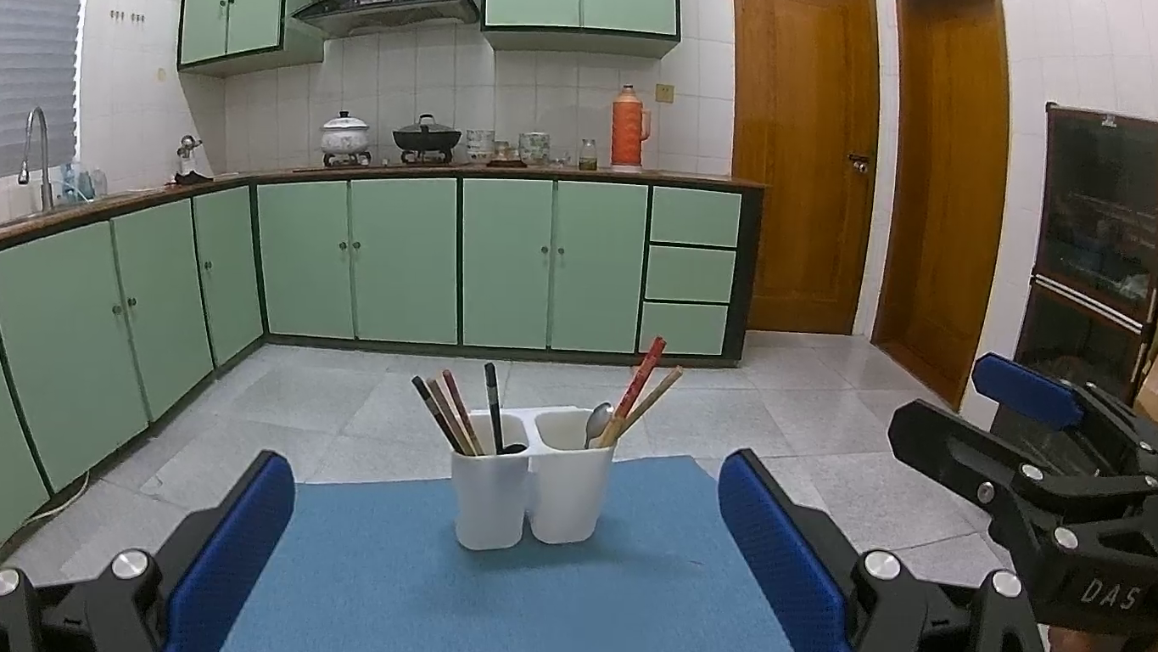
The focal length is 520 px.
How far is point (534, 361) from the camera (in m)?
2.166
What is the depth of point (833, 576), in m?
0.071
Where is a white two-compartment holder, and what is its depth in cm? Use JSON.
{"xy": [553, 483], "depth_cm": 45.6}
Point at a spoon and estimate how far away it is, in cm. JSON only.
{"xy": [600, 414], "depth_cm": 49.0}
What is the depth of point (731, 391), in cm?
188.5
